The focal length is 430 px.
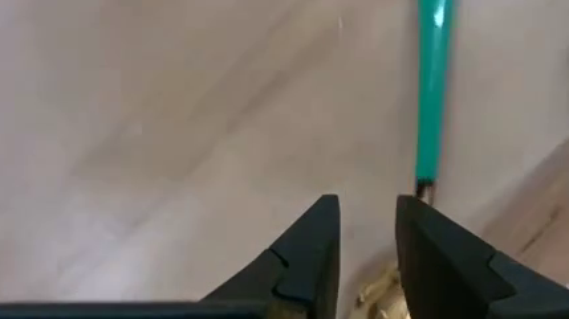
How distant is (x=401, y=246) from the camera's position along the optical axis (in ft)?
0.310

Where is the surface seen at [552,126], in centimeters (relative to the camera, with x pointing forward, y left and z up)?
(11.2, -7.5, 0.9)

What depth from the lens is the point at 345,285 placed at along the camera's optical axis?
13.0cm

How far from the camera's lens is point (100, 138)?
0.384ft

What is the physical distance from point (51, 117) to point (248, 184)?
5.2 centimetres

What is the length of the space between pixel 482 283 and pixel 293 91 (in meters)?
0.067

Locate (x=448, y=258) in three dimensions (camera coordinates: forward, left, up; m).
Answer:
(0.069, -0.027, -0.017)

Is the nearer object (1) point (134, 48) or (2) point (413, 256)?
(2) point (413, 256)

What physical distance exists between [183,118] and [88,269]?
55 millimetres

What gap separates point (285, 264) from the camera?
0.228ft

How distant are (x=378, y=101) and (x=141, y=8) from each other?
62 mm

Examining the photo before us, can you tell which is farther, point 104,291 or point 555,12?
point 104,291

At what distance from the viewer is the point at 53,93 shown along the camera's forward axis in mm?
113

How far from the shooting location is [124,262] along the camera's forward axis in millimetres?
131

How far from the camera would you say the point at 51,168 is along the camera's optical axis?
0.120 metres

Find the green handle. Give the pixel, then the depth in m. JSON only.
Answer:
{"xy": [438, 33], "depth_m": 0.100}

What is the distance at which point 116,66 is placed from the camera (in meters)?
0.110

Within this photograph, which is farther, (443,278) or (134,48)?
(134,48)
